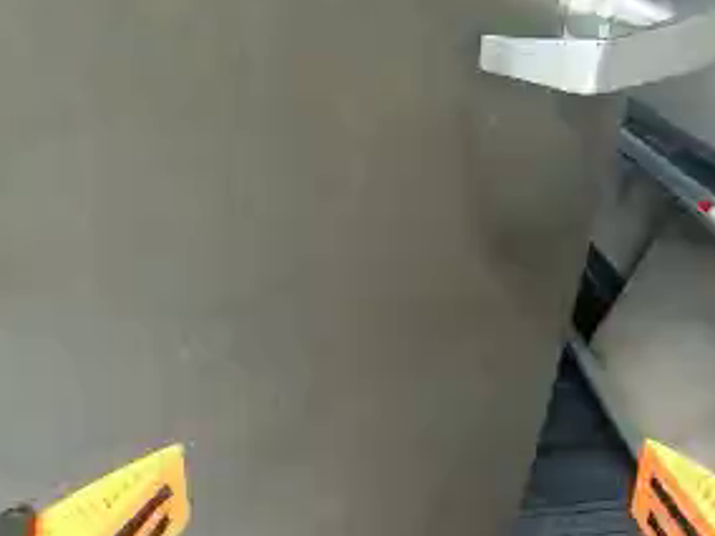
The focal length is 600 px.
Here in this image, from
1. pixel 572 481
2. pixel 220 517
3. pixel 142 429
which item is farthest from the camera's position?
pixel 572 481

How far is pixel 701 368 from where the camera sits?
1150mm

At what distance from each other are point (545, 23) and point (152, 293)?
254 millimetres

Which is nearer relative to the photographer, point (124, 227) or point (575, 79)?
point (124, 227)

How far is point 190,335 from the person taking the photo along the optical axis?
10.44 inches

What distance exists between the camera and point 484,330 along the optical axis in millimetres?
440

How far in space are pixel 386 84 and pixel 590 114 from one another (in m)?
0.202

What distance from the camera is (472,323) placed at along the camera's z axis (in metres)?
0.427

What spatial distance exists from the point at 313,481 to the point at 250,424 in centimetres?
8.5

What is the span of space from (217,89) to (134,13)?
0.124 ft

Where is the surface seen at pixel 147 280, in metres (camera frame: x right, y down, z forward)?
(-0.082, 0.005, 0.241)

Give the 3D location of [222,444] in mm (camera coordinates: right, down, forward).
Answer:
(-69, 91, 306)

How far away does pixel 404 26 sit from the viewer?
277 millimetres

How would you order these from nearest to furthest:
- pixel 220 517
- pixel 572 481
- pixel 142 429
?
pixel 142 429
pixel 220 517
pixel 572 481

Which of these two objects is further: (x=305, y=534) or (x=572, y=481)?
(x=572, y=481)

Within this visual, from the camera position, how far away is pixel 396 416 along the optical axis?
1.338ft

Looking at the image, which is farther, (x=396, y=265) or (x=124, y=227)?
(x=396, y=265)

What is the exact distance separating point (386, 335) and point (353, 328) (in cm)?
3.1

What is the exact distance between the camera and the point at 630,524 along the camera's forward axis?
3.838 ft

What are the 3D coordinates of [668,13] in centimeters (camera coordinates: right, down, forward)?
(16.3, -13.3, 31.4)

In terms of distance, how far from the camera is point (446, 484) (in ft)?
1.687

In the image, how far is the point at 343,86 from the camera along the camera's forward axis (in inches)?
10.54

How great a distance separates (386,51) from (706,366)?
1.134 m
